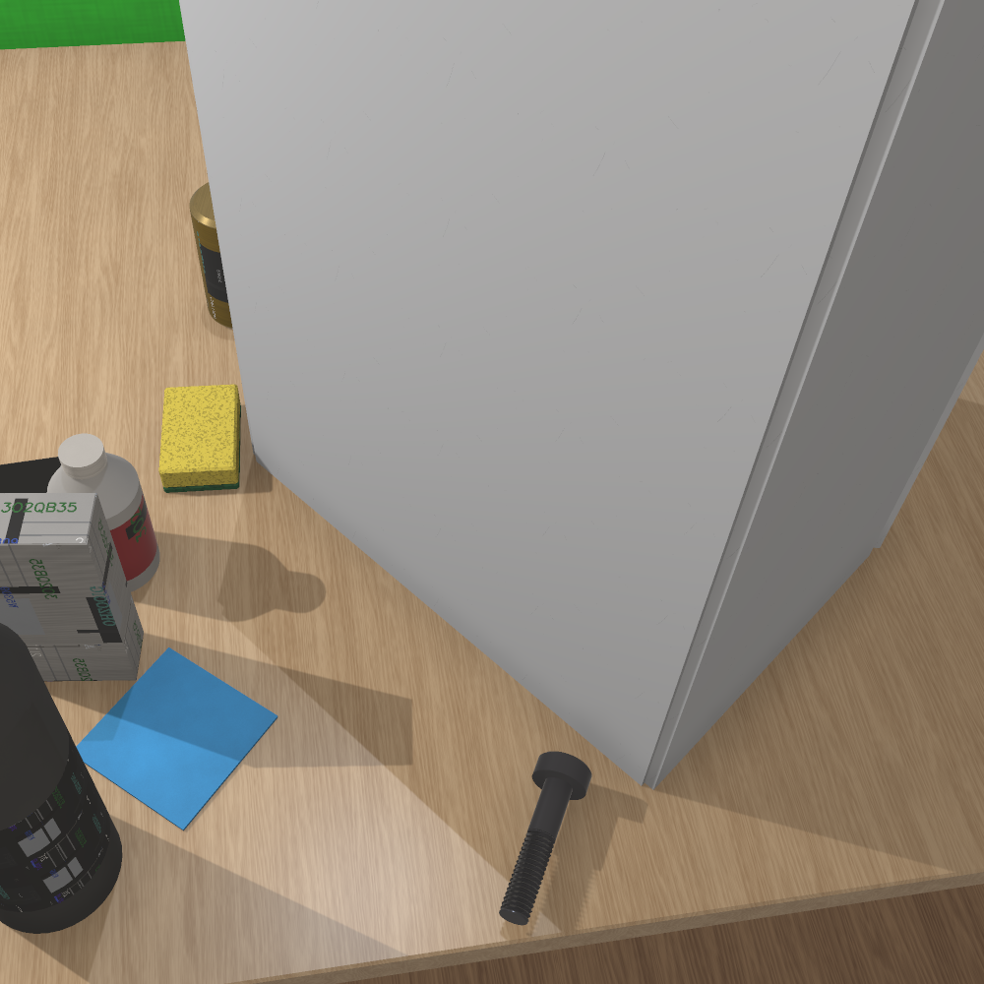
Prompt: what is distance of the bolt at column 543, row 829 to the camera
Roughly is fine. Don't use digits.
Response: seventy-nine centimetres

Prompt: In this picture, how far from the camera is the tile at column 175, row 737? Roughly is fine. Don't use digits.
Response: eighty-four centimetres

Prompt: the depth at the sponge at column 201, row 439? Roughly is fine. Don't use digits.
Response: ninety-seven centimetres

Prompt: Of pixel column 569, row 928 and pixel column 59, row 464, which one is farther from the camera?
Response: pixel column 59, row 464

